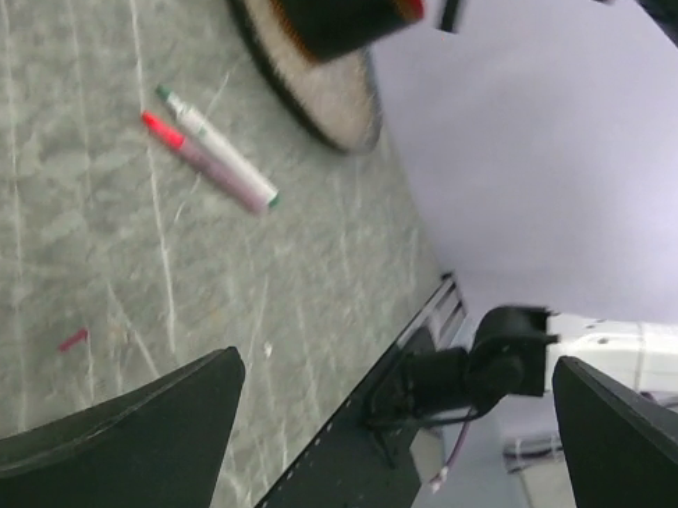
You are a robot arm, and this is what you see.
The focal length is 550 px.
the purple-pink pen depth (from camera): 13.1 inches
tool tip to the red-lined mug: 16.4 inches
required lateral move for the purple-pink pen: Left
